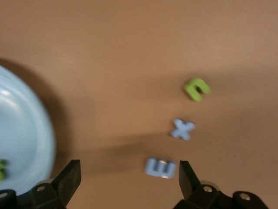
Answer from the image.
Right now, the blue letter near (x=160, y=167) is 7.3 cm from the gripper tips.
